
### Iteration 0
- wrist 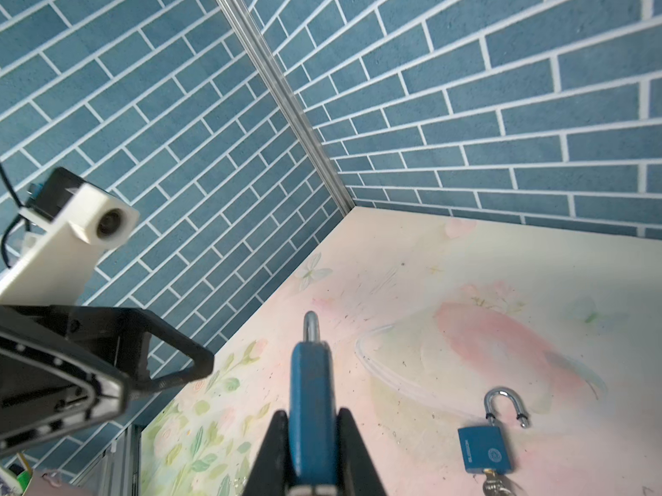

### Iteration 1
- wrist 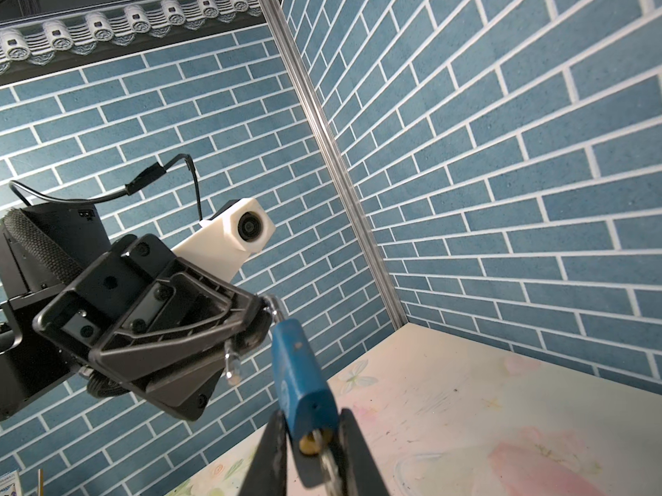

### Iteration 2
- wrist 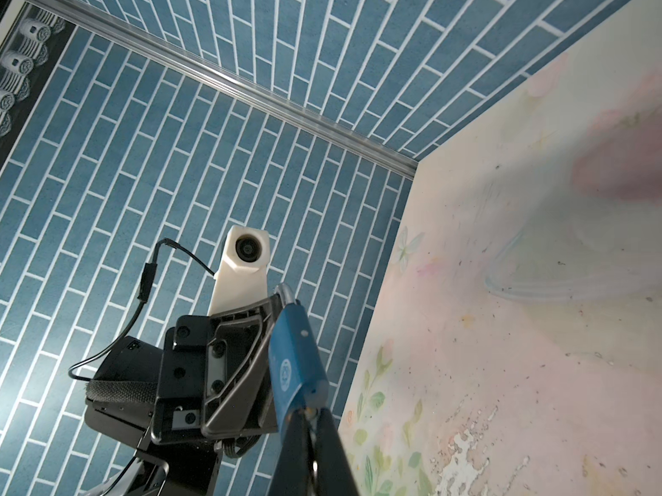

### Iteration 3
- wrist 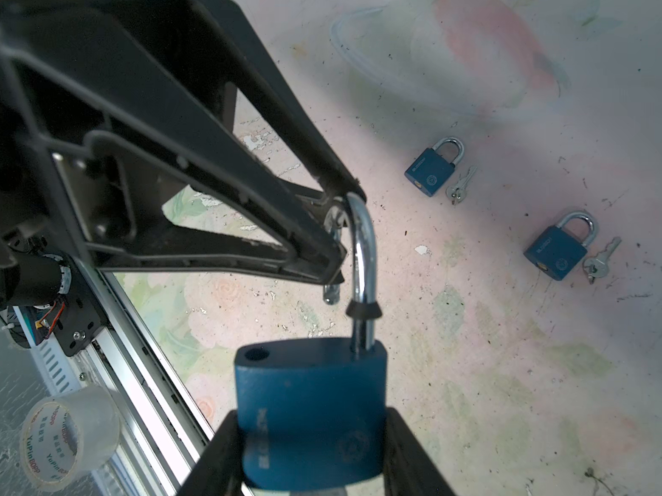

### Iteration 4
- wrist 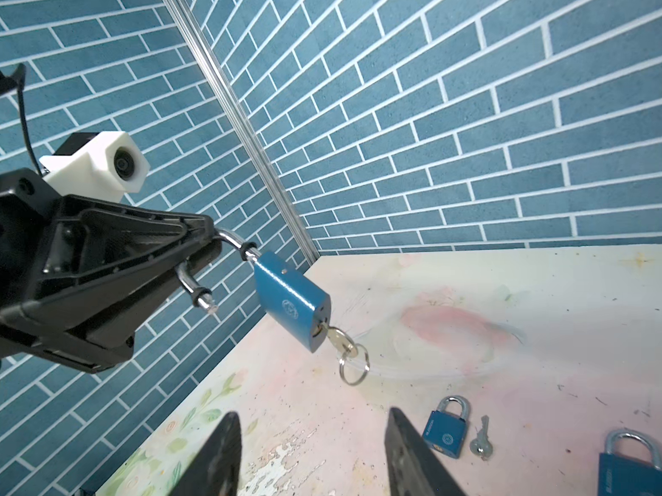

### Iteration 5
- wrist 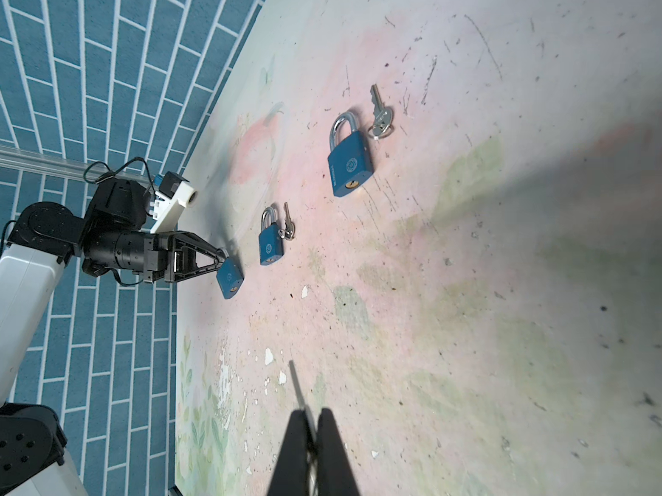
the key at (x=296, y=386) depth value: 279 mm
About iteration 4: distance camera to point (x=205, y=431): 492 mm
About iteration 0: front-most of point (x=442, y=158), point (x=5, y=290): Point (x=5, y=290)
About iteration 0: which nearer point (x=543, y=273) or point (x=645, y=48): Point (x=645, y=48)
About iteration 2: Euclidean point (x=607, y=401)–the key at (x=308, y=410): 247 mm
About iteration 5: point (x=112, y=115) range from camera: 568 mm
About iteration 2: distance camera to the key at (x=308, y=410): 83 mm
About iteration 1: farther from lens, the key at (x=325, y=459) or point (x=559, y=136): Point (x=559, y=136)
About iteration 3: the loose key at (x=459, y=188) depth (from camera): 326 mm
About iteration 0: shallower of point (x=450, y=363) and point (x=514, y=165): Point (x=450, y=363)
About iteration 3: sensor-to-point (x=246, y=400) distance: 77 mm
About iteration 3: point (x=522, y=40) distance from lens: 345 mm
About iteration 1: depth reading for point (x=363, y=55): 564 mm
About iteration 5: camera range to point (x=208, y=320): 501 mm
